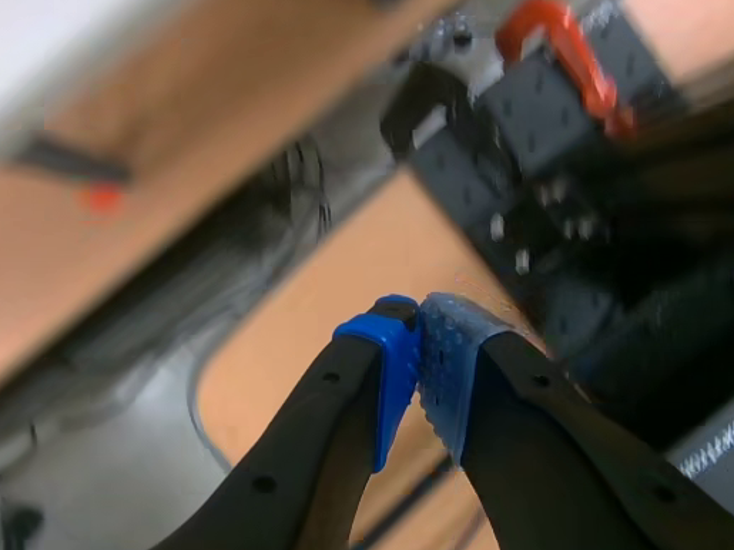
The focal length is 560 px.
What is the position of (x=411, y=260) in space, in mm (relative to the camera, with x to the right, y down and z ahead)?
(32, -10, 409)

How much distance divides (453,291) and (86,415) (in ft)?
3.236

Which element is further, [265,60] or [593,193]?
[265,60]

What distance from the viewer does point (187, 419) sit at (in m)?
1.129

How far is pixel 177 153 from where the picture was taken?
0.405m

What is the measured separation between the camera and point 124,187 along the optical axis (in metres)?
0.402

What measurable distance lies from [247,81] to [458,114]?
0.496 ft

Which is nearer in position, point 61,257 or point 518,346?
point 518,346

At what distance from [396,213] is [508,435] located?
323 mm

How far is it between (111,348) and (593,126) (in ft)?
1.745

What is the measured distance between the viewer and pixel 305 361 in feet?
1.332

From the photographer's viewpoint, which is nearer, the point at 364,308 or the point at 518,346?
the point at 518,346

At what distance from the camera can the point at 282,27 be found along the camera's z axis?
1.315 ft

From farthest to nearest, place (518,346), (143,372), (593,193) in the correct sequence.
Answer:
(143,372) > (593,193) > (518,346)

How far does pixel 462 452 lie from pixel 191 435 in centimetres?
112.4

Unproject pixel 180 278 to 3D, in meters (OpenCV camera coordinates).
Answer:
(-0.194, 0.004, 0.582)

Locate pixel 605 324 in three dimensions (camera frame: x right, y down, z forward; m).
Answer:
(0.174, 0.036, 0.407)

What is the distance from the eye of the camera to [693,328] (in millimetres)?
408

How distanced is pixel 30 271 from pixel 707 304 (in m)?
0.494

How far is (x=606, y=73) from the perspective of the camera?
409mm

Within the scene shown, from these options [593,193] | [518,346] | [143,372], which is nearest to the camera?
[518,346]

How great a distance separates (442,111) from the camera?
0.405 meters

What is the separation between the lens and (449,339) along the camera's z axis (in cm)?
11.5
